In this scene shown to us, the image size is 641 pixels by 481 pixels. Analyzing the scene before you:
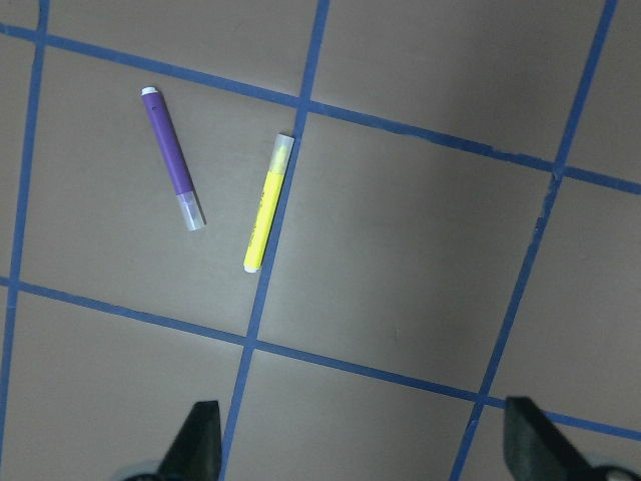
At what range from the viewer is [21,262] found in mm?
458

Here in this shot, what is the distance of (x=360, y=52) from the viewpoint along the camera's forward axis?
41.1cm

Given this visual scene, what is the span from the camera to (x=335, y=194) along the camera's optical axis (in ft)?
1.43

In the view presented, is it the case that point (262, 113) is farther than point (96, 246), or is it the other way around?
point (96, 246)

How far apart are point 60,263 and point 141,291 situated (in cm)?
8.4

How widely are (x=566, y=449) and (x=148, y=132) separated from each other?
1.359ft

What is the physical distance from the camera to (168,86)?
420mm

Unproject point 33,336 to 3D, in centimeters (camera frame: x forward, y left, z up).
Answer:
(47.4, 29.7, -9.6)

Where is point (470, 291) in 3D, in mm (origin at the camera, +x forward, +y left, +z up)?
(453, -143, -48)

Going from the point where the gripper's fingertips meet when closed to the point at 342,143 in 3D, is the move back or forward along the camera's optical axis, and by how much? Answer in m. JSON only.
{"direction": "forward", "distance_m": 0.267}

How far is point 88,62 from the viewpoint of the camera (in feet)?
1.37

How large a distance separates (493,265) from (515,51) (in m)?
0.19

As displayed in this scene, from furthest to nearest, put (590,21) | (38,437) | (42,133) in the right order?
1. (38,437)
2. (42,133)
3. (590,21)

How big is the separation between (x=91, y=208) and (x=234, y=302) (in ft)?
0.54

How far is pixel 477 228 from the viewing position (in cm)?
44.1

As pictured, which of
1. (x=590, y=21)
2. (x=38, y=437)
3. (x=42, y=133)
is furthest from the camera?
(x=38, y=437)

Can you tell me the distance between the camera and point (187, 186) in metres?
0.43

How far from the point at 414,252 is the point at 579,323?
180 millimetres

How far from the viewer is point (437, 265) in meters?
0.45

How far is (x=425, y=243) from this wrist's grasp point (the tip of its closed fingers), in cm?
30.2

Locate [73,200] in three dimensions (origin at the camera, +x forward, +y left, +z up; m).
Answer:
(0.444, 0.239, 0.040)

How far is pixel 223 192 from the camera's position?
0.44 meters

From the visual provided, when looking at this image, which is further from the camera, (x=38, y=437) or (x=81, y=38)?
(x=38, y=437)

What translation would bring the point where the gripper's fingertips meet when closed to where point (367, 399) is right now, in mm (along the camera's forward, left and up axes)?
(319, -33, -105)

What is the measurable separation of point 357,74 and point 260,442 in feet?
1.26

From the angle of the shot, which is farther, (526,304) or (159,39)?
(526,304)

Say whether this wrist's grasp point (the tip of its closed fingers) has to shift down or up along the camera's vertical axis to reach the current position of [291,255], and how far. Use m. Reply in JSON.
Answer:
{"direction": "up", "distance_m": 0.045}
